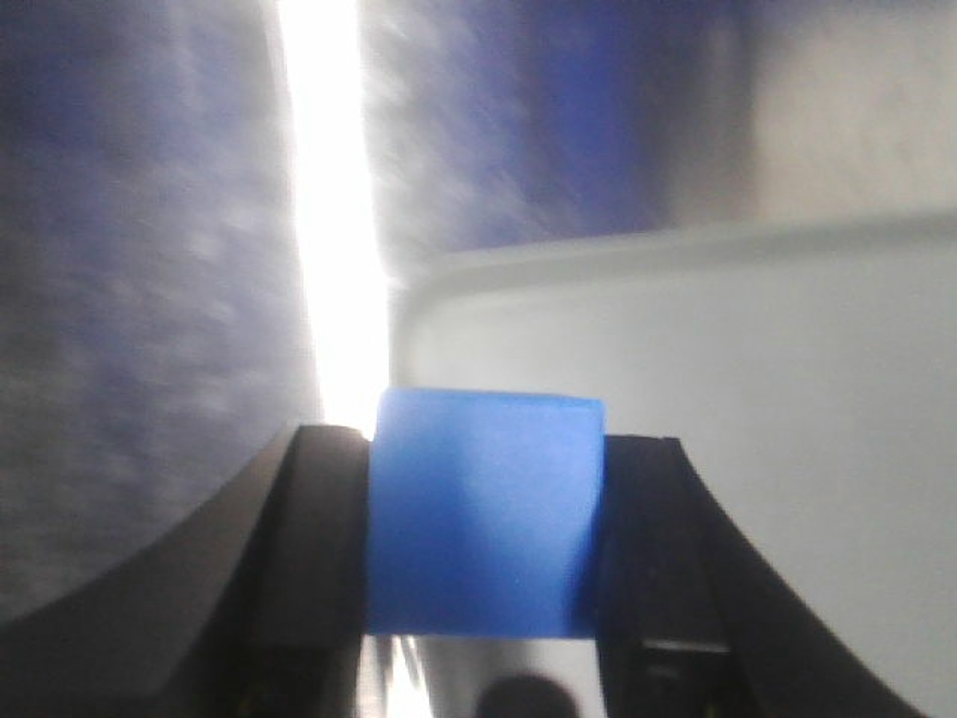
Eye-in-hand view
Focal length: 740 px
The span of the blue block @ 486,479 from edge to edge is 3.1 cm.
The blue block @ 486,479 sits 10.1 cm from the camera.
